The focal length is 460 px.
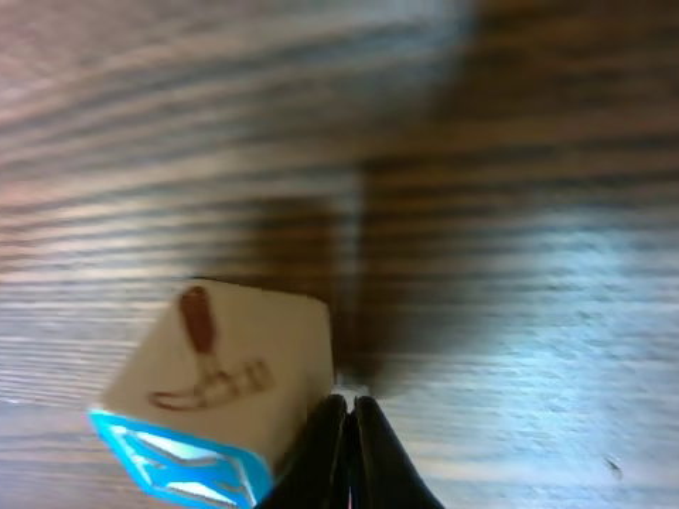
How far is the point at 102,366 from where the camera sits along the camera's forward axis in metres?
0.127

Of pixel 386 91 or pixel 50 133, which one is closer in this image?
pixel 386 91

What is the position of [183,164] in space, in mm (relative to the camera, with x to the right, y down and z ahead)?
(-25, -14, 74)

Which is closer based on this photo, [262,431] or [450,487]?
[262,431]

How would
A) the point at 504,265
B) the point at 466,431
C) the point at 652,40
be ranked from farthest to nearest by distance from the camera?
the point at 466,431 → the point at 504,265 → the point at 652,40

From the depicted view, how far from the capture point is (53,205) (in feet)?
0.294

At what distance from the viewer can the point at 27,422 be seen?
174 mm

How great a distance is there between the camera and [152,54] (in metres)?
0.063

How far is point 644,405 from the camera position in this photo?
0.080m

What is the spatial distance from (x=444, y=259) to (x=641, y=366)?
3.8 cm

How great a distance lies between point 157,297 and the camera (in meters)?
0.099

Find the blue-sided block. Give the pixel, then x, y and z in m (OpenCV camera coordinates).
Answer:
(232, 375), at (-0.018, 0.020, 0.077)

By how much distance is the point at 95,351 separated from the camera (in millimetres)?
122

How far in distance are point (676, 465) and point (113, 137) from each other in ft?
0.394

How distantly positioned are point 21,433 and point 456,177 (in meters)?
0.204

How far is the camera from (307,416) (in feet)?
0.276

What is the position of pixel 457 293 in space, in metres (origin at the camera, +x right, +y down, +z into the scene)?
(0.020, 0.006, 0.076)

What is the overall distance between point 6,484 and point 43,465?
0.066 meters
